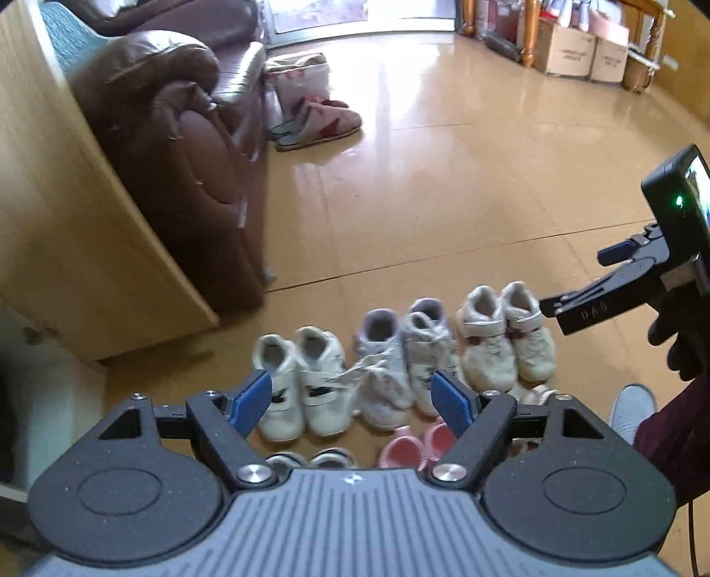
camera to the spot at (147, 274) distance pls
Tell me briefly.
Close to 13.6 inches.

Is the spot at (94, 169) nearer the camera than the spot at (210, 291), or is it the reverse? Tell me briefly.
The spot at (94, 169), it seems.

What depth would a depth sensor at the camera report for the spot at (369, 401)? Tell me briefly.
Depth: 16.7 inches.

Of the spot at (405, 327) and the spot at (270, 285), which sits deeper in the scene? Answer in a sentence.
The spot at (270, 285) is further away.

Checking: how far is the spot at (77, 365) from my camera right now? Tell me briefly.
Looks like 17.1 inches.

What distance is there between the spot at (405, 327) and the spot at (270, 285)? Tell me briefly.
Approximately 10.9 inches.

